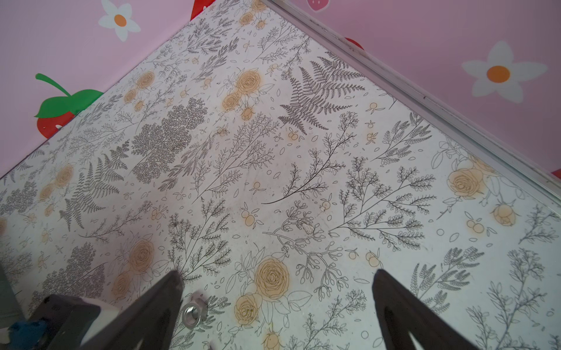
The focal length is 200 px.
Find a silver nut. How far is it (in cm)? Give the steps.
Location: (193, 311)
Edge pixels: (187, 303), (200, 322)
Apparent size = sqrt((200 - 187)^2 + (322 - 303)^2) = 23 px
Physical size ≈ 2.4 cm
Depth = focal length * physical size / apparent size = 200 * 2.4 / 23 = 20.9 cm
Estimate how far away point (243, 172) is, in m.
0.269
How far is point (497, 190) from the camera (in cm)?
19.3
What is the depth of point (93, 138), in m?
0.368
